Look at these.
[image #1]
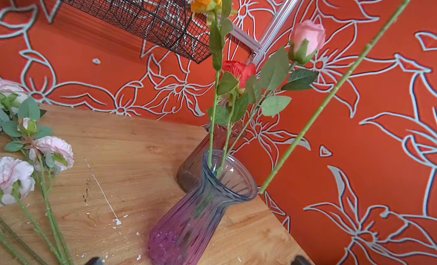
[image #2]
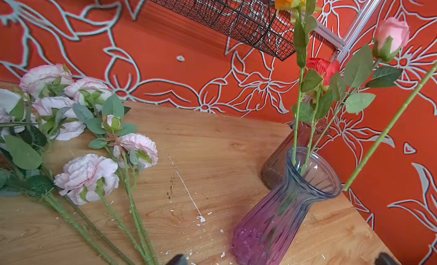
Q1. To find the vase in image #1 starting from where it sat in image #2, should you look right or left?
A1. left

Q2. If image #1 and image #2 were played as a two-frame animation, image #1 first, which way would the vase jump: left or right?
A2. right

